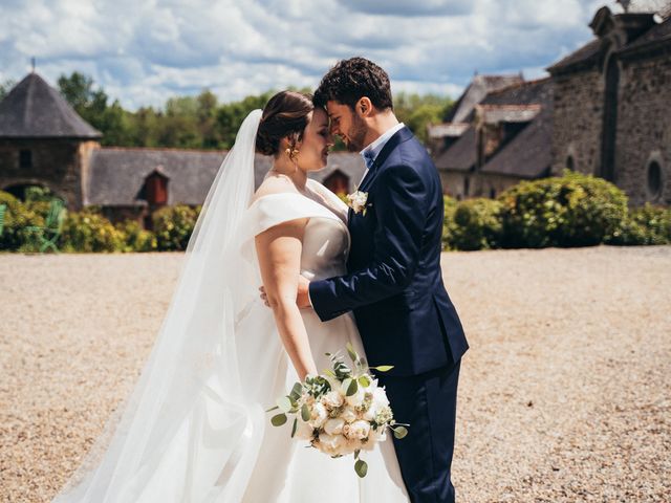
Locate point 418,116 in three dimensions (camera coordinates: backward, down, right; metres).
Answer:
(-75.31, -15.28, 9.46)

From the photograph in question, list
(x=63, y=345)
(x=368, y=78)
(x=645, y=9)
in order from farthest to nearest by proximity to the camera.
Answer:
(x=645, y=9)
(x=63, y=345)
(x=368, y=78)

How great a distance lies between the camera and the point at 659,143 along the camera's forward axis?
1691 cm

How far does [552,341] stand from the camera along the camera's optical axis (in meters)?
7.58

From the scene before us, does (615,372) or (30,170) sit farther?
(30,170)

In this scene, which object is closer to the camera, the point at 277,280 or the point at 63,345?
the point at 277,280

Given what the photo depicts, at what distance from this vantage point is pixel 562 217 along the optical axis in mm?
14102

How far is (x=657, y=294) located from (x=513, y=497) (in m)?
6.59

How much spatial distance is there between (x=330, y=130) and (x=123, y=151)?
39825 mm

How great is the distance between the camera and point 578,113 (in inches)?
834

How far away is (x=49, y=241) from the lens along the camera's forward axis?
611 inches

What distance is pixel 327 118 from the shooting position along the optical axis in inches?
114

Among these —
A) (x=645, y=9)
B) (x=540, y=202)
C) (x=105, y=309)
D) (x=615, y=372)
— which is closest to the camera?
(x=615, y=372)

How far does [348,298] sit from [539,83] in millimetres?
29078

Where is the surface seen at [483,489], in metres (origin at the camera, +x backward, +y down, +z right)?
(-4.20, 1.51, 0.94)

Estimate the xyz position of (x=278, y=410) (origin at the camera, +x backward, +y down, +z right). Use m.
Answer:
(-2.93, 0.70, -0.25)

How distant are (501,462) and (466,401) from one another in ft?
3.95

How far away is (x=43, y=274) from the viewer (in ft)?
40.4

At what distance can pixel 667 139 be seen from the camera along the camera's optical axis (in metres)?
16.6

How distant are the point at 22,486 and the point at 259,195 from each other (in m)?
2.79

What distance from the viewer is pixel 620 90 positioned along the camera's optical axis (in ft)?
61.0

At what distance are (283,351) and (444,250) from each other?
1224 cm

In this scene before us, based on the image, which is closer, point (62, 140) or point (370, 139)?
point (370, 139)
